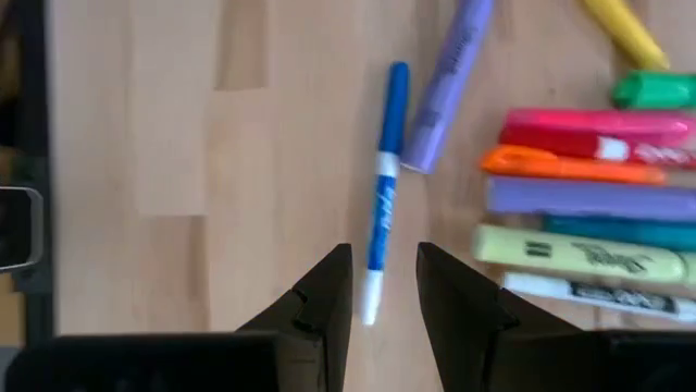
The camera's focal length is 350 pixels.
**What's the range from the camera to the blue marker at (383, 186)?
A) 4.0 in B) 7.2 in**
B

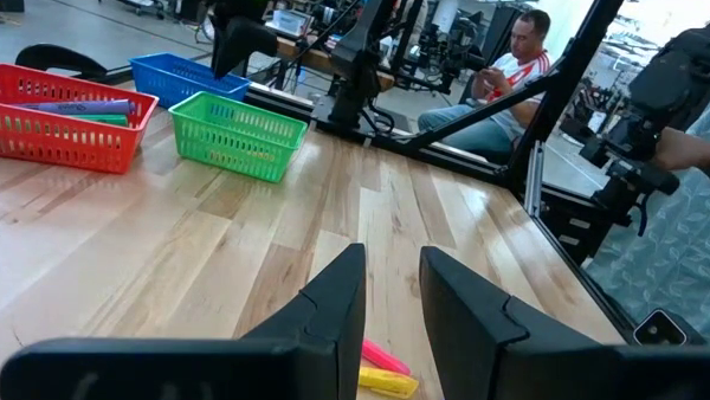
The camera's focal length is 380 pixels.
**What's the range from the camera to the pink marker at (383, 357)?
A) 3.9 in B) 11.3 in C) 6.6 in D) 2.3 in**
B

